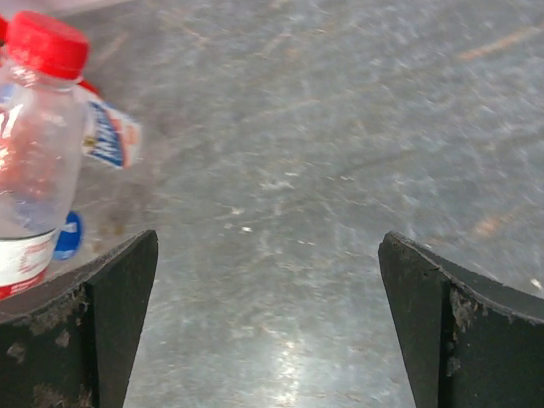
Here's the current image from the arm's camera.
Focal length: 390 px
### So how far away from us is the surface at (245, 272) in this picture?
41.3 cm

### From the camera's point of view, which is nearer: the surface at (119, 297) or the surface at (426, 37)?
The surface at (119, 297)

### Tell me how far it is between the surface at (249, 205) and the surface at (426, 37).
25.5 cm

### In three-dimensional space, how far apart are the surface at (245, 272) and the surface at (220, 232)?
5.5 cm

